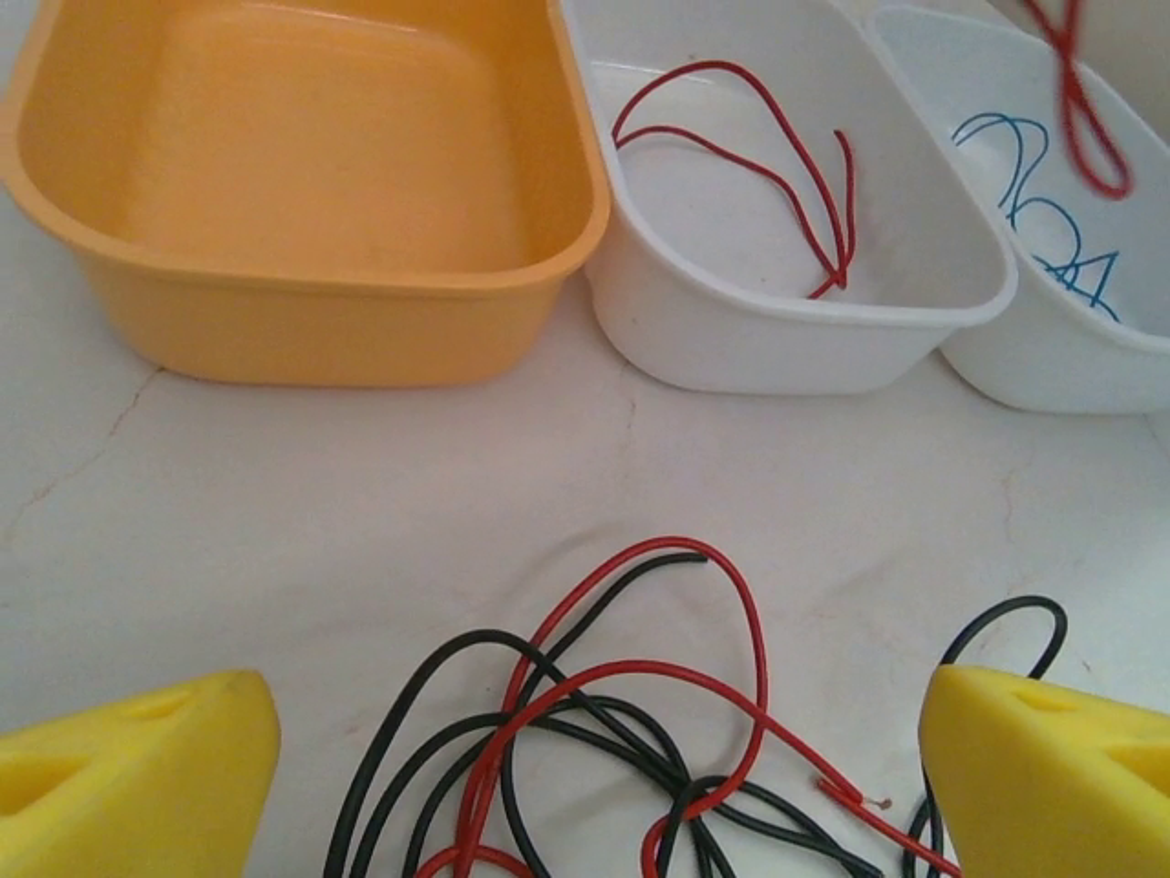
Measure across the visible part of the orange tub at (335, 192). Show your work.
True span ≈ 15.4 cm
Opposite edges: (13, 192), (607, 192)
Span in pixels = 607 - 13 = 594 px
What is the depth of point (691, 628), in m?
0.224
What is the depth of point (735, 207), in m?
0.350
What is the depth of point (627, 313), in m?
0.253
